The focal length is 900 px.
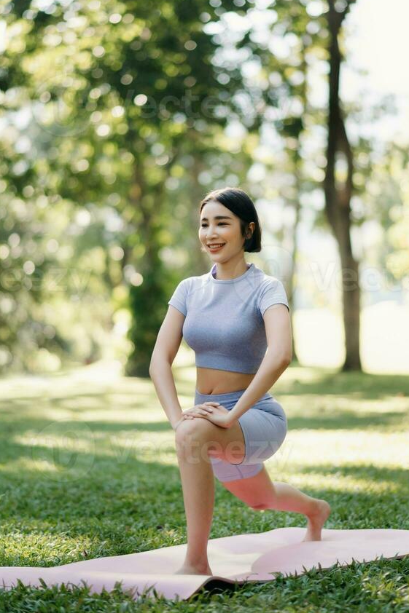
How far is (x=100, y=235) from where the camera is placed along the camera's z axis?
30191 mm

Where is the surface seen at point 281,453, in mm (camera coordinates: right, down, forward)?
(695, 1333, 8165)

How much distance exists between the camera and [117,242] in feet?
98.4

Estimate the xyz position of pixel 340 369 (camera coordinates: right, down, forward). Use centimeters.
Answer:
(280, 130, 1853)

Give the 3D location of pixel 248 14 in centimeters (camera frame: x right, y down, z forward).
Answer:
(68, -452, 1380)

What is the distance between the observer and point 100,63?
14407 millimetres

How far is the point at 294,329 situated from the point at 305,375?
1094 centimetres

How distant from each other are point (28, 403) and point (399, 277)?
11900mm

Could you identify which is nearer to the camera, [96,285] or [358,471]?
[358,471]

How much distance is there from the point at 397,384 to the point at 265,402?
1201cm

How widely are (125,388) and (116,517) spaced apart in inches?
452

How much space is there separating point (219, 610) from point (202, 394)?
38.5 inches

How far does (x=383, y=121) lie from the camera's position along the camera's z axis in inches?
845

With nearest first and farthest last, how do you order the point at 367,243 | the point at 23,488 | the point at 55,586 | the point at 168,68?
the point at 55,586, the point at 23,488, the point at 168,68, the point at 367,243

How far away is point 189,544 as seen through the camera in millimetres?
3704

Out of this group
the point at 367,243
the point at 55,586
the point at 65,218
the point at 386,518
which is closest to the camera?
the point at 55,586

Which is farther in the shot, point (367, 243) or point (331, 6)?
point (367, 243)

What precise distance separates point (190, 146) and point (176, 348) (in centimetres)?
1661

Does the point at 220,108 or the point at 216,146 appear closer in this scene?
the point at 220,108

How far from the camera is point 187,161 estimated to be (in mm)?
25560

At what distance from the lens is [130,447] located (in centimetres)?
900

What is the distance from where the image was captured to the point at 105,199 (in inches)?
947

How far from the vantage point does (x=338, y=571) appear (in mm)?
3715
